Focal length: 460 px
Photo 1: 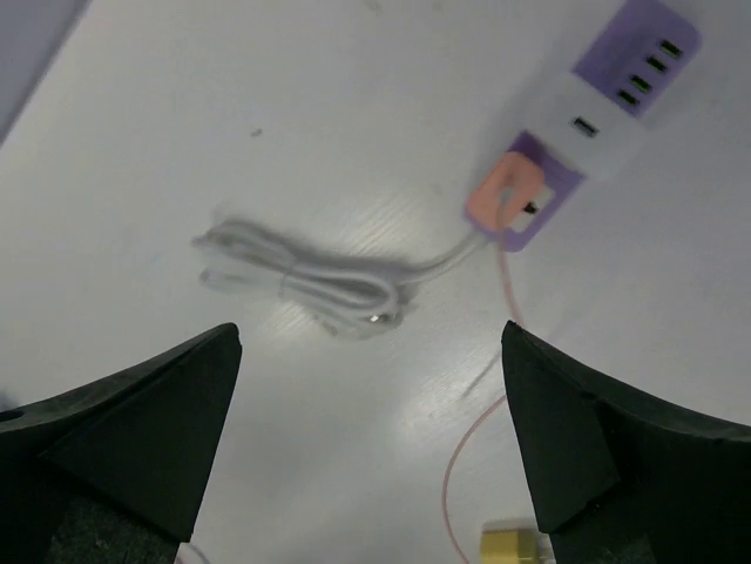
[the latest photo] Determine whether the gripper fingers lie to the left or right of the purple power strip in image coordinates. left
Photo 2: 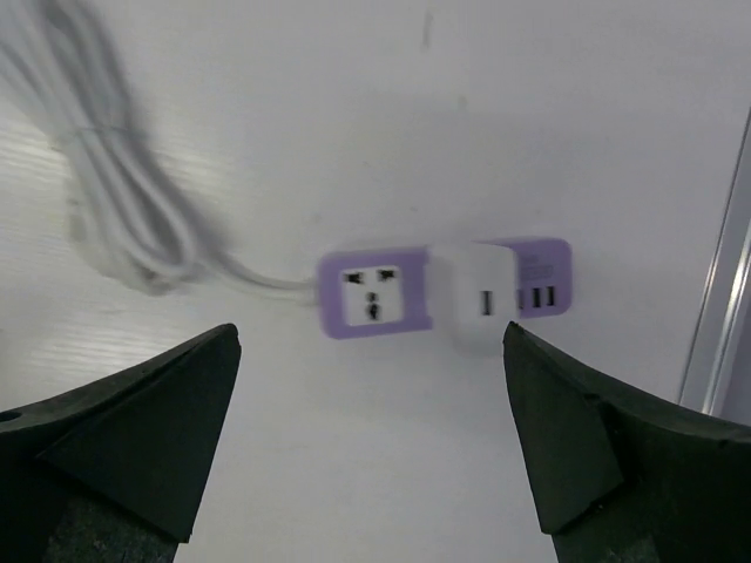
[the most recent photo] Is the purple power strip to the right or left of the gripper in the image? right
